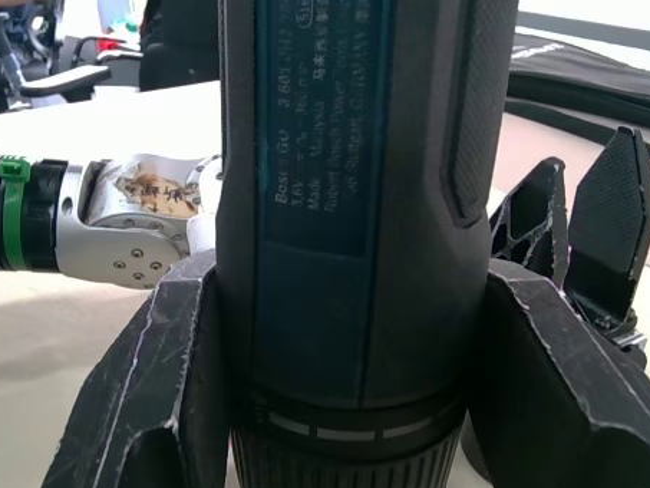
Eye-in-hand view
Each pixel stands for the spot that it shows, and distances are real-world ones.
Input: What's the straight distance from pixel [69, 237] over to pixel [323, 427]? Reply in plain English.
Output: Estimated: 8.5 in.
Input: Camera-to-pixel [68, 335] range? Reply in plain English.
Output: Estimated at 11.9 in.
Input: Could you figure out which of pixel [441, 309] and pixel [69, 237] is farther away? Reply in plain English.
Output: I think pixel [69, 237].
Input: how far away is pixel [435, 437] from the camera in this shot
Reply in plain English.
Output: Maybe 3.2 in.
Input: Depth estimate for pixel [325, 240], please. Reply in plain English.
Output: Somewhere near 2.6 in.
